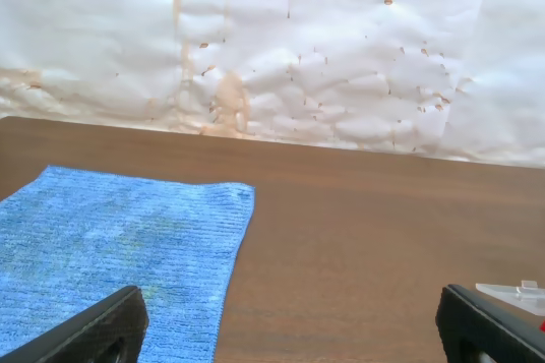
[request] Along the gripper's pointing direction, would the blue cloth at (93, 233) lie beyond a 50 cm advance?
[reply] no
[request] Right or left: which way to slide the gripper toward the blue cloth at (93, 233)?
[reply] left
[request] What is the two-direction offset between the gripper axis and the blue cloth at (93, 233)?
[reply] left by 22.4 cm, down by 13.4 cm
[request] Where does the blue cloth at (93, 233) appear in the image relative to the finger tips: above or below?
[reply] above
